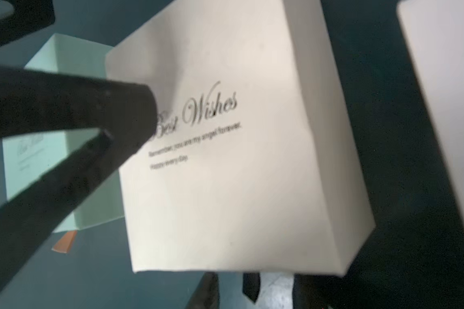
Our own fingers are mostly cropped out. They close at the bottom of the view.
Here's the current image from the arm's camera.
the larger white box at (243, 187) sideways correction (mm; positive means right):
-5
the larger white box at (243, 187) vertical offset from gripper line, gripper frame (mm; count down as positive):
-43
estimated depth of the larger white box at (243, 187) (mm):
74
